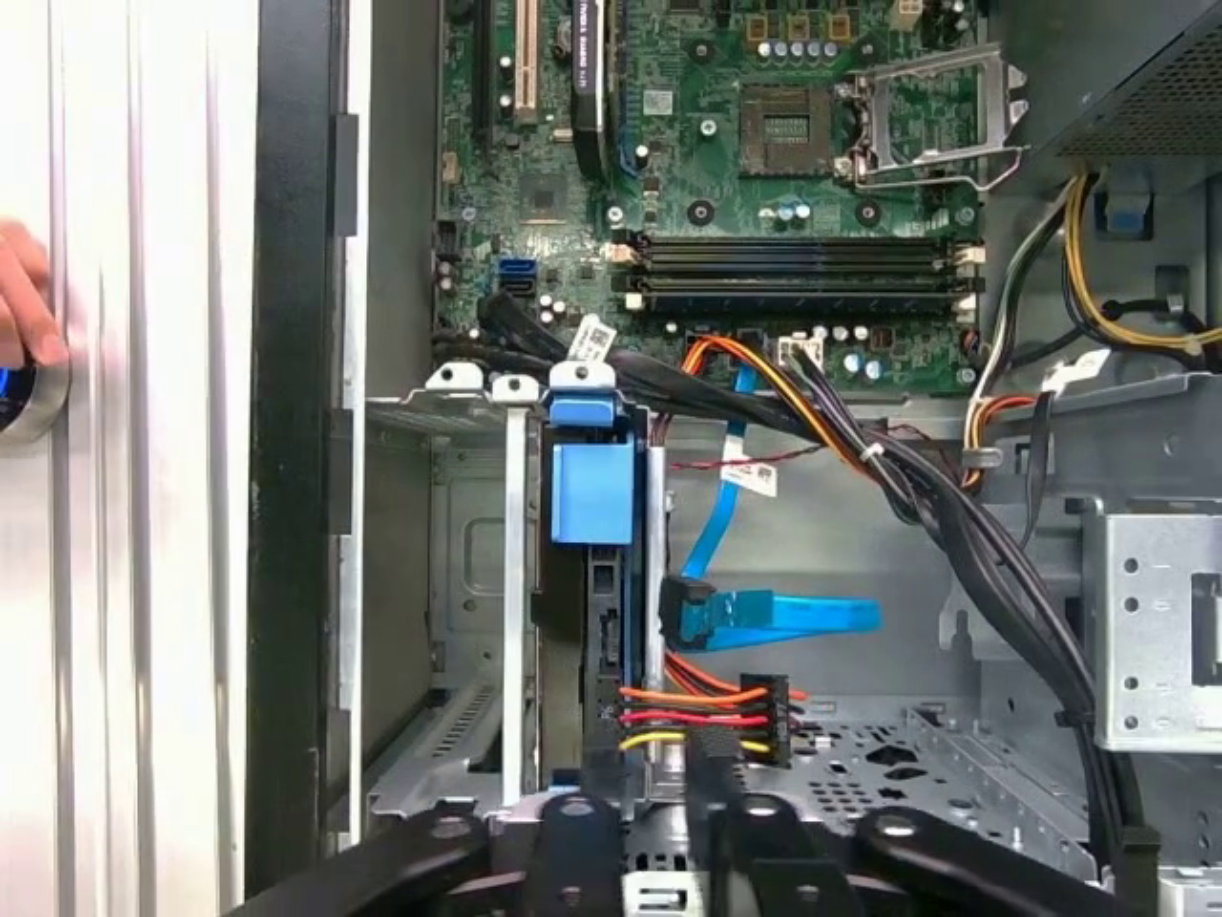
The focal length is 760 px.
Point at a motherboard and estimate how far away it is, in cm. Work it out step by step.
Location: (646, 153)
Edges: (438, 198), (978, 198)
Size in the image = 978 - 438 = 540 px
Physical size ≈ 24.7 cm
Depth = focal length · physical size / size in the image = 760 · 24.7 / 540 = 34.8 cm
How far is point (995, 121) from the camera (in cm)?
31.8
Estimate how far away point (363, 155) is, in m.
0.198
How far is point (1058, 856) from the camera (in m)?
0.219
